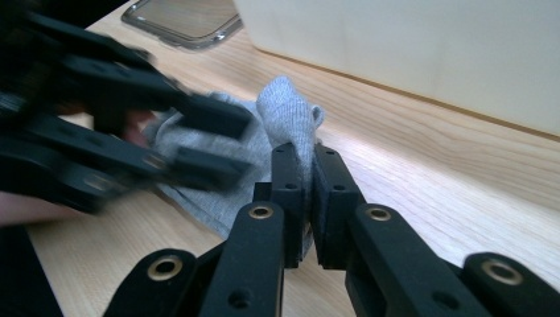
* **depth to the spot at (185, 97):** 144mm
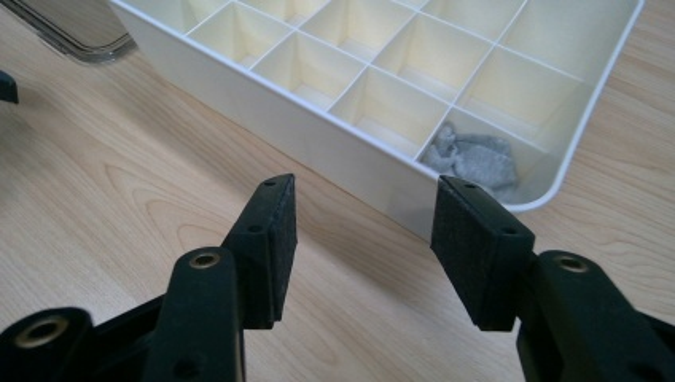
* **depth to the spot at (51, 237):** 215mm
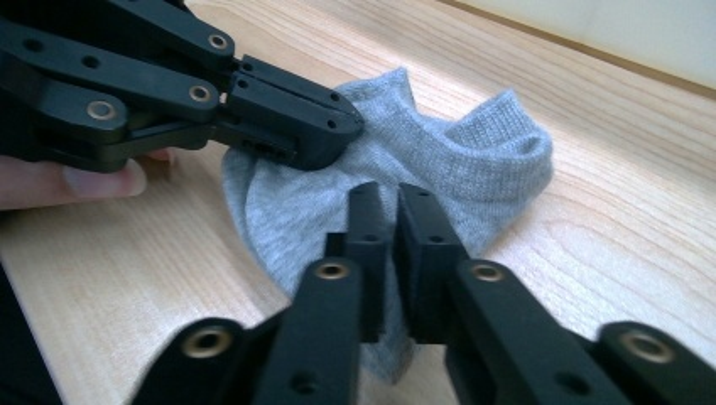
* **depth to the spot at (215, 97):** 93mm
